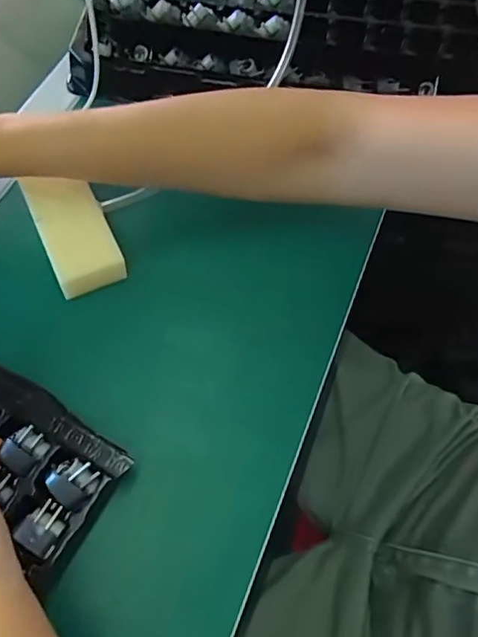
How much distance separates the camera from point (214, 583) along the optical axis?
1.033ft

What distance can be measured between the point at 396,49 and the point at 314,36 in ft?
0.23

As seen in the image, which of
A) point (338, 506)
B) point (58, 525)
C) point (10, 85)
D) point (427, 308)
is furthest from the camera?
point (427, 308)

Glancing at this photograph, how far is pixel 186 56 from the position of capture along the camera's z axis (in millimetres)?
469

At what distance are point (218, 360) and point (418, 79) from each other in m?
0.31

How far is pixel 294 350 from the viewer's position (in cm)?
37.7

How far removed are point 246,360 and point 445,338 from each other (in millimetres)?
798

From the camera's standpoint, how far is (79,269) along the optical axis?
0.37m

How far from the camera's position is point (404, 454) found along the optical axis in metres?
0.49

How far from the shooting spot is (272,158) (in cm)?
35.1

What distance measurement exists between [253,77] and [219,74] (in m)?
0.03

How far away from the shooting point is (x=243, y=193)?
1.231ft

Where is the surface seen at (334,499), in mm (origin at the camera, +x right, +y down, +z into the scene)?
(88, 170, 494)

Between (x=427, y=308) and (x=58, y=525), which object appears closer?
(x=58, y=525)

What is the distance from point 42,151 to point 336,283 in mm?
227

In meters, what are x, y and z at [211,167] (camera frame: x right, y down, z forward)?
(-0.020, -0.105, 0.362)

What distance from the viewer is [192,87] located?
0.47 metres

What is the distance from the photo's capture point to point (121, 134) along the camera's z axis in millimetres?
349

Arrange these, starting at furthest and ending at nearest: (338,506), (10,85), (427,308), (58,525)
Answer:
(427,308)
(10,85)
(338,506)
(58,525)

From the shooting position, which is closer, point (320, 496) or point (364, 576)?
point (364, 576)

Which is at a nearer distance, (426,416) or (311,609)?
(311,609)

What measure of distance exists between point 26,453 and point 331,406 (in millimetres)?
310

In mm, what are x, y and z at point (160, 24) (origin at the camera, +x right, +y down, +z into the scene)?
(-70, -255, 447)
